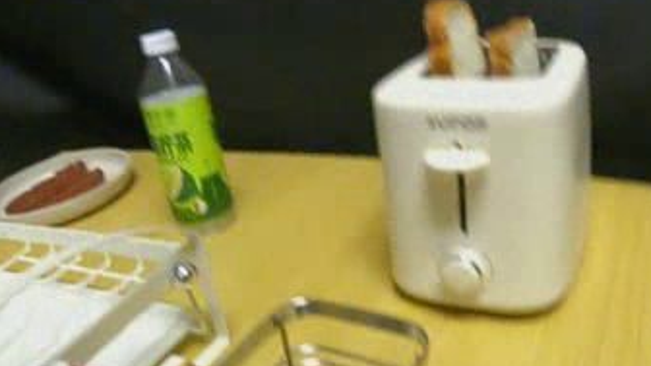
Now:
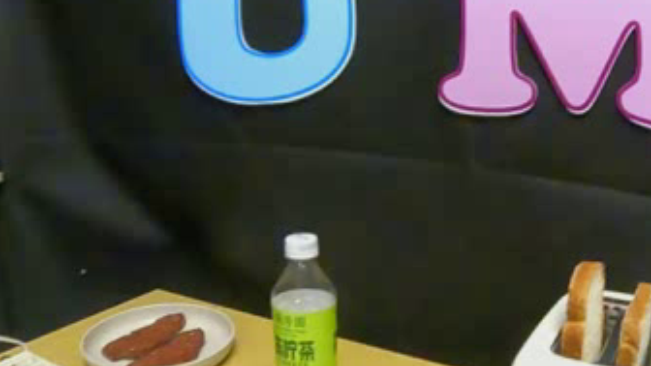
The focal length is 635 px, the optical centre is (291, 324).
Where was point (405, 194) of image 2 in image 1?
[278, 7]
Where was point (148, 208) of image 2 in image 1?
[41, 80]
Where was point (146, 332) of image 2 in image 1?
[46, 184]
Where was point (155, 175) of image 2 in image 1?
[37, 45]
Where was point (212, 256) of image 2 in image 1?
[114, 113]
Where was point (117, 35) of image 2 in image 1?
out of view
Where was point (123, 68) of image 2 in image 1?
out of view
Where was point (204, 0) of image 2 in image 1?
out of view
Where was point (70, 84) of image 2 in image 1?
out of view
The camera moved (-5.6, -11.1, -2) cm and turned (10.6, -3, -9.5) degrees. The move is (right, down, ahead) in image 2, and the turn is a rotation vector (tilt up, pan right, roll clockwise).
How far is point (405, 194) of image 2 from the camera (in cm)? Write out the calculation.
Match in image 1: (278, 7)
Lens distortion: too large to triangulate
Depth: about 73.6 cm
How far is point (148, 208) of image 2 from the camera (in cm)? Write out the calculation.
Match in image 1: (41, 80)
Lens distortion: too large to triangulate
Depth: about 95.8 cm
